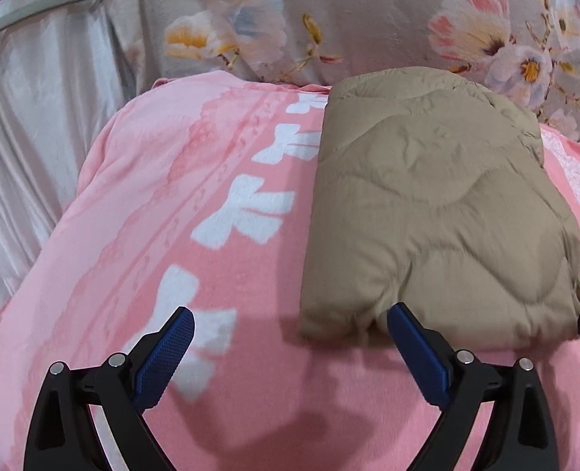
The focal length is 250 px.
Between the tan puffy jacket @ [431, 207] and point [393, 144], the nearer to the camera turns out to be the tan puffy jacket @ [431, 207].
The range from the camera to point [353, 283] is 127mm.
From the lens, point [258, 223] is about 255mm away.
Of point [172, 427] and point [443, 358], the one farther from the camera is point [172, 427].
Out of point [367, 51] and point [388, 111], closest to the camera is point [388, 111].
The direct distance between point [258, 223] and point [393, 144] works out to 153mm.
